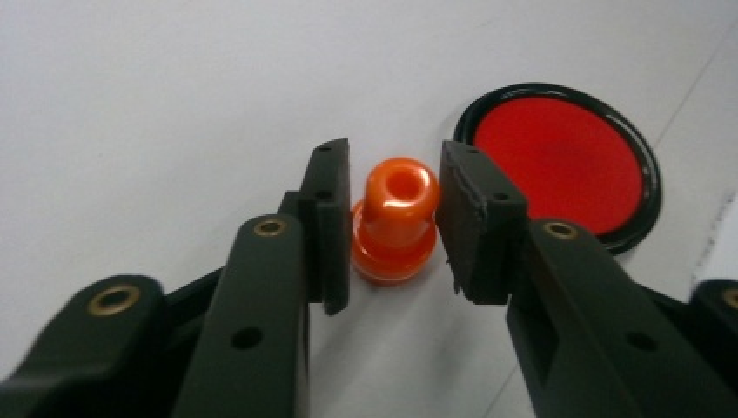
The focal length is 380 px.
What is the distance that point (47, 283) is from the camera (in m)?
0.109

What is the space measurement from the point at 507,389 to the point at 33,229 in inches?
5.83

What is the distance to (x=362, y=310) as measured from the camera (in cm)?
10.9

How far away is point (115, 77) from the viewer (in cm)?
14.7

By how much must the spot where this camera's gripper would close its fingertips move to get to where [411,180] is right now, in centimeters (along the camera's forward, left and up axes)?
(-1.1, -0.6, 0.3)

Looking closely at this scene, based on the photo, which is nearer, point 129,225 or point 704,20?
point 129,225

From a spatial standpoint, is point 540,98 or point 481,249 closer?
point 481,249

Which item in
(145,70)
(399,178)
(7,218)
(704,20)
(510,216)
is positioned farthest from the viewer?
(704,20)

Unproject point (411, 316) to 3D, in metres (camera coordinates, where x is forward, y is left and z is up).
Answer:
(0.109, -0.012, -0.031)

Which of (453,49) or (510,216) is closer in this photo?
(510,216)

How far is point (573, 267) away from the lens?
2.41 inches

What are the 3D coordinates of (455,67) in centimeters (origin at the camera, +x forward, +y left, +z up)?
(15.8, -3.6, 6.0)

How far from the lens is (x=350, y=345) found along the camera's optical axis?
0.343 feet

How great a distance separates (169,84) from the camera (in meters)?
0.146

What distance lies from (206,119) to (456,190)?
10.1cm

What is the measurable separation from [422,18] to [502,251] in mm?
136

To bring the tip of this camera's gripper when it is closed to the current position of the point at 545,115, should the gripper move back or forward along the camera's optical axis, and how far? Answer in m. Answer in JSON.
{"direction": "forward", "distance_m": 0.024}

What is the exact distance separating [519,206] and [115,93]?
0.495ft

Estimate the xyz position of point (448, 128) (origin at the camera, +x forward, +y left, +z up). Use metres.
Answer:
(0.143, -0.030, 0.031)

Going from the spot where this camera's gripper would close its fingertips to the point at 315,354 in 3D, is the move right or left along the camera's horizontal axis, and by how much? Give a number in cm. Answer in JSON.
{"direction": "left", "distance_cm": 1.9}

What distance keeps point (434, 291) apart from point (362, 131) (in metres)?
0.064

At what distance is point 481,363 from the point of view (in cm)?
10.4

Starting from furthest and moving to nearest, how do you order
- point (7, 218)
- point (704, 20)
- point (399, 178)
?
point (704, 20) → point (7, 218) → point (399, 178)

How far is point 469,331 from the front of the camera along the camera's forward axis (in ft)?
0.354

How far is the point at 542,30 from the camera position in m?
0.172

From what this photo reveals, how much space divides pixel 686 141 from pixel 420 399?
0.141 metres

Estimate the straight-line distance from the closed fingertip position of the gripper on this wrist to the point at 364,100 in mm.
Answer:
55
